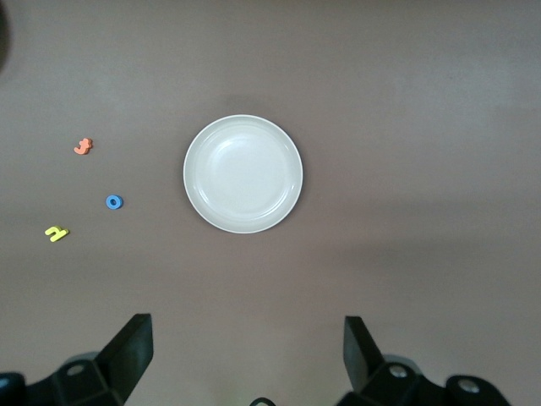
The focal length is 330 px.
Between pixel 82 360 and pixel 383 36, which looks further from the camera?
pixel 383 36

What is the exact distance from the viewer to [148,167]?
0.56 m

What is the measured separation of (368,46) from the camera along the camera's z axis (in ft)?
1.74

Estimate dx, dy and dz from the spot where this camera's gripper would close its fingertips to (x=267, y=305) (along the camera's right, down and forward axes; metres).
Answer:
(0.001, 0.132, 0.454)

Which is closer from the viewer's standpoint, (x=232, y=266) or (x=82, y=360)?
(x=82, y=360)

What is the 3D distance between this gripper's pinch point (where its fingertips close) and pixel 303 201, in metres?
0.42

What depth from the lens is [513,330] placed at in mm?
628

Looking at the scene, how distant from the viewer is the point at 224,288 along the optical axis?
611 mm

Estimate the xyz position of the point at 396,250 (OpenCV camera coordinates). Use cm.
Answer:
(22.7, 8.5, 59.7)

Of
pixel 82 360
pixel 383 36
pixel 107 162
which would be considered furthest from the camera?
pixel 107 162

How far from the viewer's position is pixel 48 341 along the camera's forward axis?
632mm

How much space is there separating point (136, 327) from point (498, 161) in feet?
2.09

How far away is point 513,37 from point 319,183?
0.39 m

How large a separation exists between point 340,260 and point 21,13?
668 millimetres

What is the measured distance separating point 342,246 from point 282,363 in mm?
264

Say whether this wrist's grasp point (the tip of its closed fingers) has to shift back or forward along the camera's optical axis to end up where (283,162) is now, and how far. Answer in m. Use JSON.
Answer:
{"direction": "forward", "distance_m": 0.389}

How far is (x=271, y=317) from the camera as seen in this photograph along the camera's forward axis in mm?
622

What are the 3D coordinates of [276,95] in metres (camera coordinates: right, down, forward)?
(0.007, -0.181, 0.543)

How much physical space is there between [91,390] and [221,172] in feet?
1.57

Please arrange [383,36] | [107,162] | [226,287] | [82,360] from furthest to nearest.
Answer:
[226,287] > [107,162] > [383,36] > [82,360]

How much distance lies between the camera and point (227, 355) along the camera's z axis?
638 mm

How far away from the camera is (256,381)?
650 millimetres

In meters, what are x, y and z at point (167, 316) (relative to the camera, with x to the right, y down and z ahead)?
(-0.200, 0.215, 0.623)

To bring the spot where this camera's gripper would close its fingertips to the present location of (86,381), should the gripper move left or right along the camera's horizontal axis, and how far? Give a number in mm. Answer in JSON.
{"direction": "left", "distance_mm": 47}

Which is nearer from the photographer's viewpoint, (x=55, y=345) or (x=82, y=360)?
(x=82, y=360)

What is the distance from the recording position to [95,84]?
53.7 centimetres

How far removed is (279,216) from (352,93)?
23.9 cm
